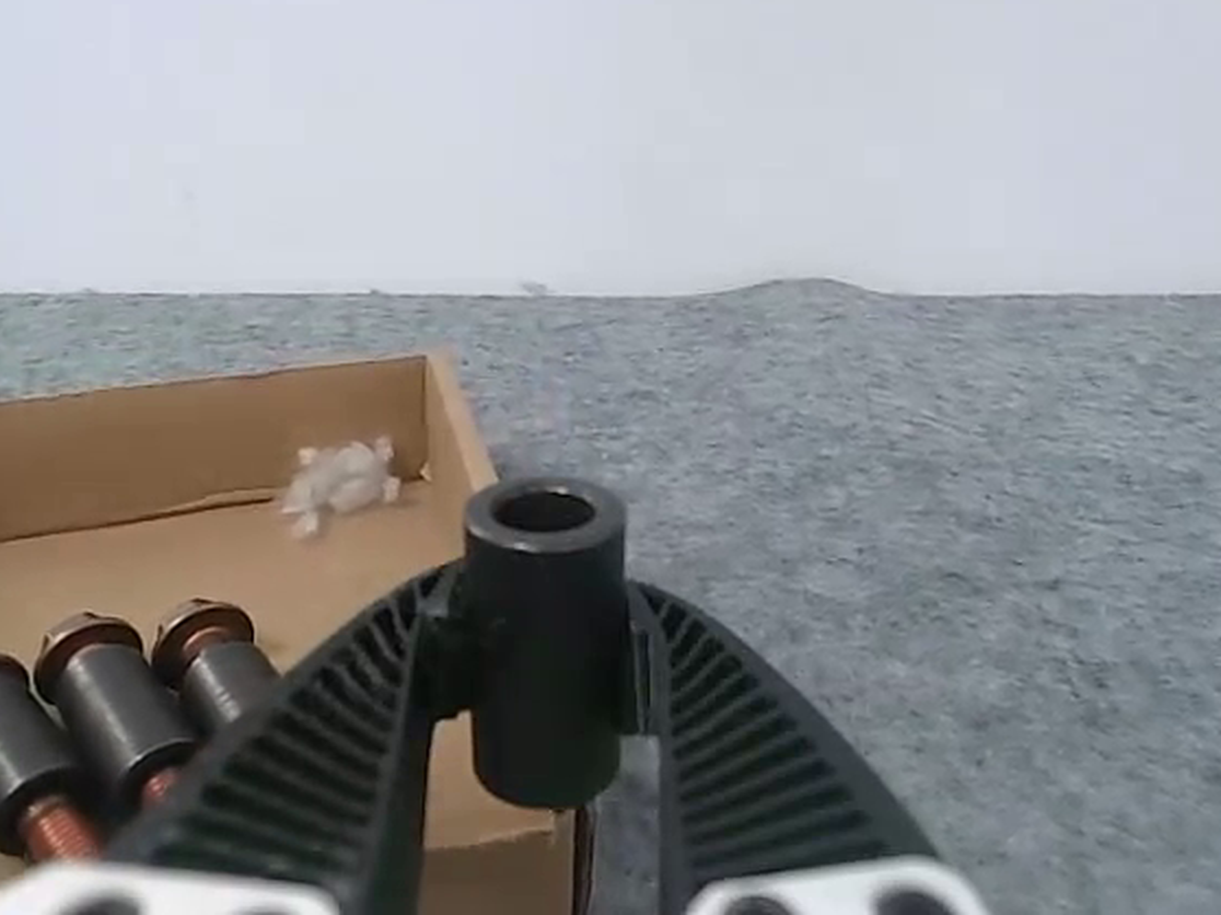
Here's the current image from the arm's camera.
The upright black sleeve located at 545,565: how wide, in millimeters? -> That'd be about 18 mm.
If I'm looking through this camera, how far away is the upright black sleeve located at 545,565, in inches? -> 4.3 in from the camera.
